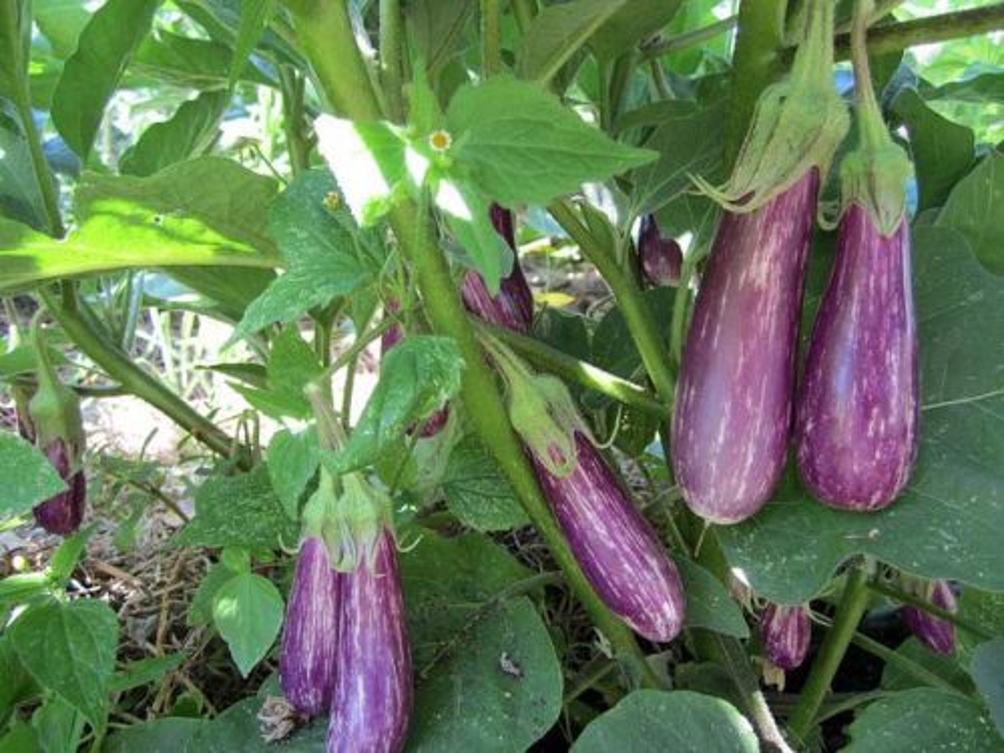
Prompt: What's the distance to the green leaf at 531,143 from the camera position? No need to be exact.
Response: 46 centimetres

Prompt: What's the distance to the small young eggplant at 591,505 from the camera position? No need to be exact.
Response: 59 centimetres

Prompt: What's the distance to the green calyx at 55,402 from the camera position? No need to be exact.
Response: 72 centimetres

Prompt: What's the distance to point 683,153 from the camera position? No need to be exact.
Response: 64 centimetres

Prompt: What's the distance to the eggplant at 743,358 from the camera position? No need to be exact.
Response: 55 centimetres

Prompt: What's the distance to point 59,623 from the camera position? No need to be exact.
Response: 63 centimetres

